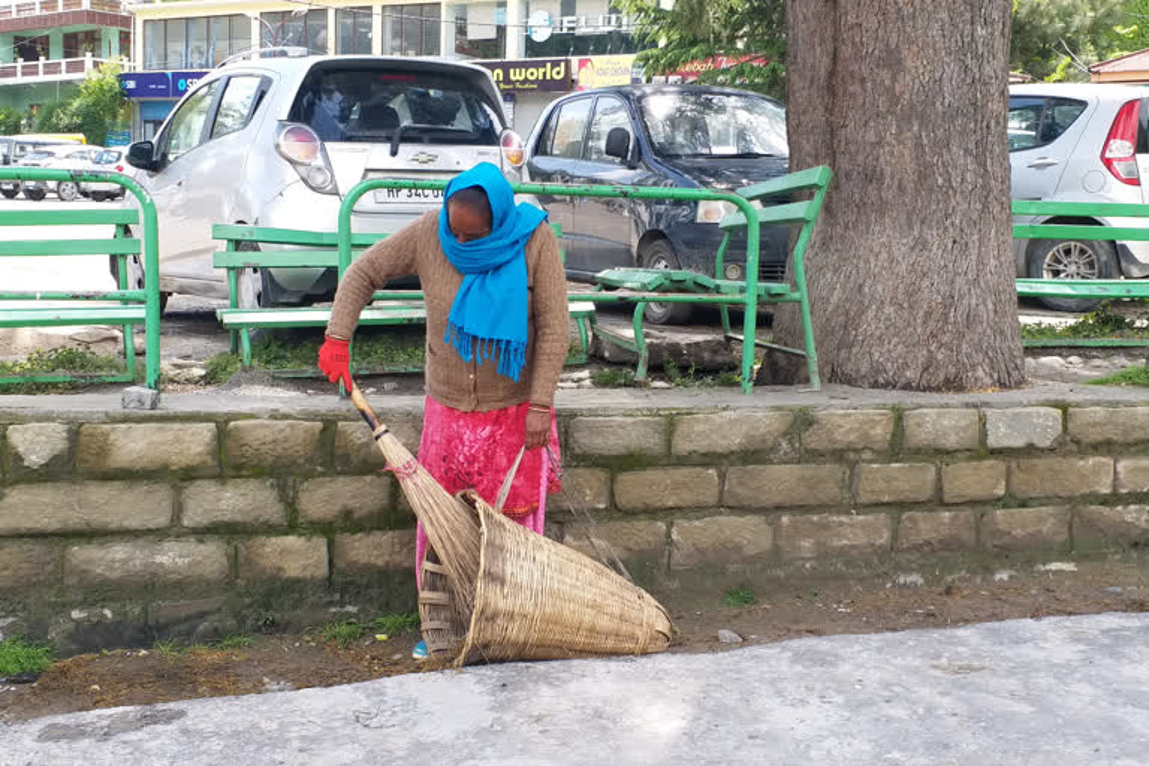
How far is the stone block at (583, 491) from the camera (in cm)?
474.2
